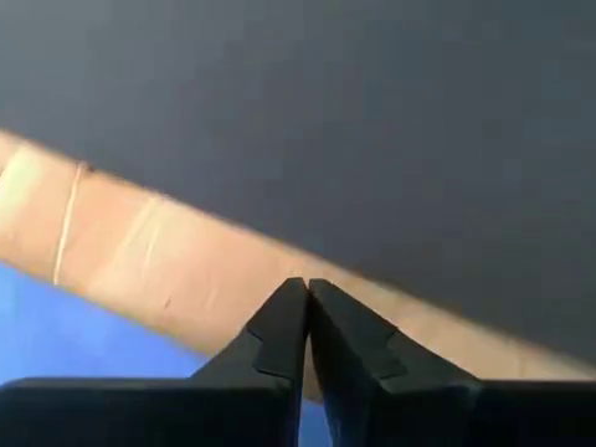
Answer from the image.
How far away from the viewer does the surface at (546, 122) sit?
Somewhere near 0.122 metres.
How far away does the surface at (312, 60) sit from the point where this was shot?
The camera is 0.124 metres from the surface at (312, 60).
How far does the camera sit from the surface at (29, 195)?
Looks like 0.107 metres.
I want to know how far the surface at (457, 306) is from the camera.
That's 0.110 metres.
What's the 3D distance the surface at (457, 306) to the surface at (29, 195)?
Around 0.122 metres, point to point.
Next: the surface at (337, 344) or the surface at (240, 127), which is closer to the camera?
Looks like the surface at (337, 344).
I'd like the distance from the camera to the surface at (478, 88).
About 0.124 metres from the camera.
